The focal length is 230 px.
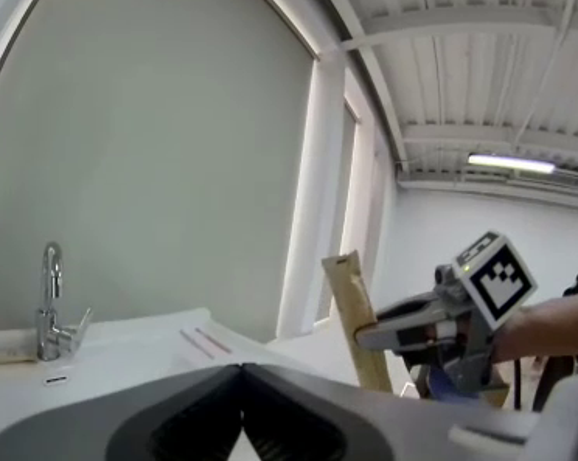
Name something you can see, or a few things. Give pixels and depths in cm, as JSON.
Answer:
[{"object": "packet", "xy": [350, 311], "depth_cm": 25.7}]

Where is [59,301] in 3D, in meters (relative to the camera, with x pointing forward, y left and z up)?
(0.416, 0.602, -0.183)

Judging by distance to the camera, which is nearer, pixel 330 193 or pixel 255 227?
pixel 255 227

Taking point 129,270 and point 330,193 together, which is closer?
point 129,270

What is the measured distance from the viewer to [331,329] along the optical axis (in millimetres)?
1666

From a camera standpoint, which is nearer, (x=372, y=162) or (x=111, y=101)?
(x=111, y=101)

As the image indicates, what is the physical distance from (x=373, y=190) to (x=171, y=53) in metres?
2.663

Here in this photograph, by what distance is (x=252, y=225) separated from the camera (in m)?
1.121

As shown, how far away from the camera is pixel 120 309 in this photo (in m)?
0.574

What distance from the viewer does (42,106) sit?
1.173 feet

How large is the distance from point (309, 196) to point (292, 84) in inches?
27.76

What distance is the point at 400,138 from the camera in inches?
112.35

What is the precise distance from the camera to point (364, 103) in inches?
83.00

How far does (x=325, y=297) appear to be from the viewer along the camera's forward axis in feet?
6.682

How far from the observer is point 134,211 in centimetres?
61.4

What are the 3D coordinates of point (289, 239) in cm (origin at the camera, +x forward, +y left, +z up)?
(144.9, -0.6, -5.6)

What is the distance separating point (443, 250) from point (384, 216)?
1.383 m

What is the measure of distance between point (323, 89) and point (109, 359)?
6.112 ft
